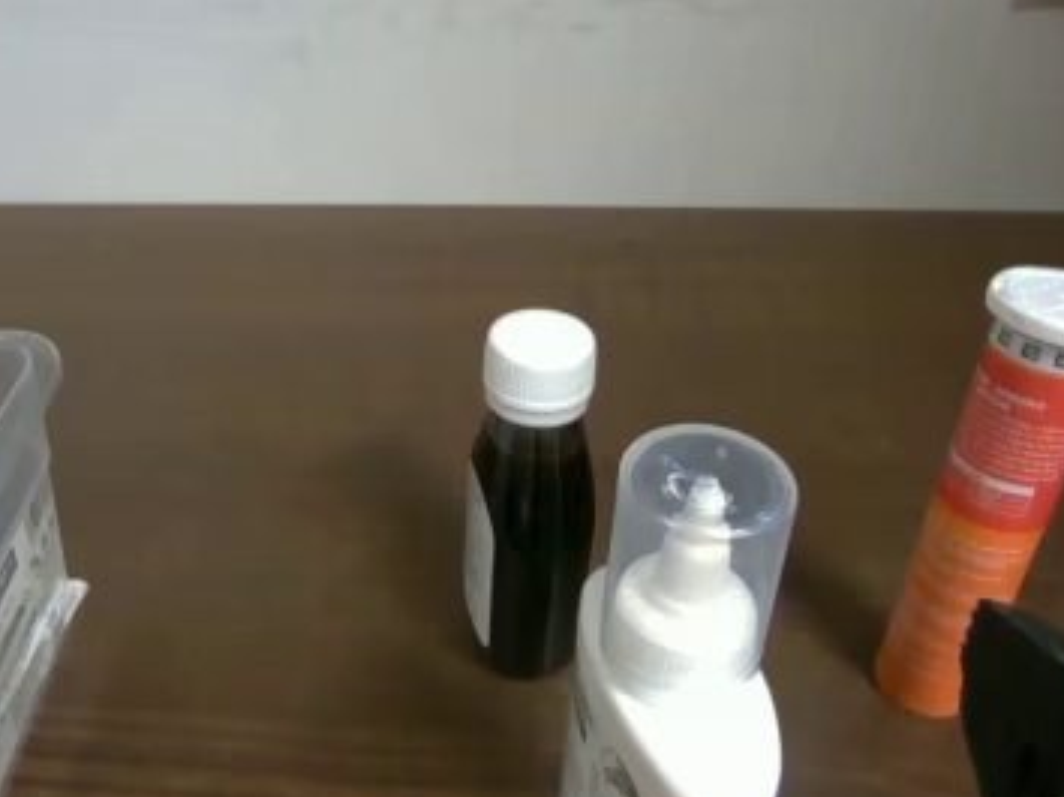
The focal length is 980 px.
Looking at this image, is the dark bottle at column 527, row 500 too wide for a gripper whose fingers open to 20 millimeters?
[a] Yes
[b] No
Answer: a
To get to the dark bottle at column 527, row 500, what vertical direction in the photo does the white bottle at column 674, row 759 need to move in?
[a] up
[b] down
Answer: a
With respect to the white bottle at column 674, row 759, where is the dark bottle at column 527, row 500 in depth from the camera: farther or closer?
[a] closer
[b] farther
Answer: b
